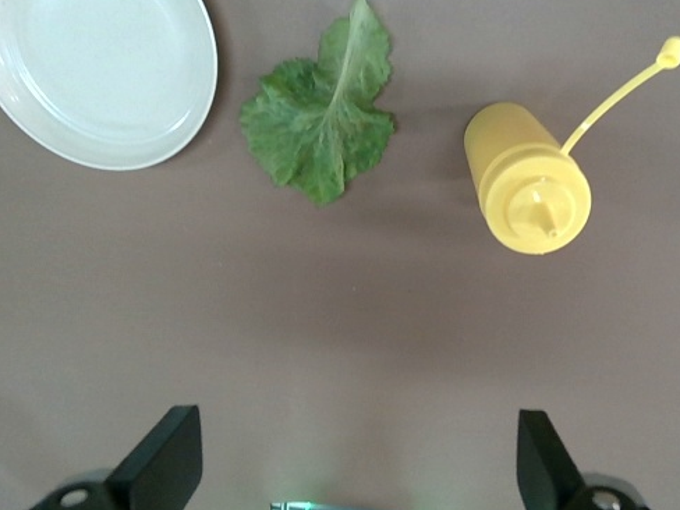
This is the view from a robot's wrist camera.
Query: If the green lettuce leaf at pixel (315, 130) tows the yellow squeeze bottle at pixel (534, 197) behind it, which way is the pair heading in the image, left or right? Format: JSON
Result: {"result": "left"}
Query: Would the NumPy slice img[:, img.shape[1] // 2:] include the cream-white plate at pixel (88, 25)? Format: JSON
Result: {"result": "no"}
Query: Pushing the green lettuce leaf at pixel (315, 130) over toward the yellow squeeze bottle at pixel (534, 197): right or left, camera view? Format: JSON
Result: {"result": "right"}
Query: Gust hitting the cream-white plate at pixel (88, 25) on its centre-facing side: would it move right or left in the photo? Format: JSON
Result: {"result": "left"}
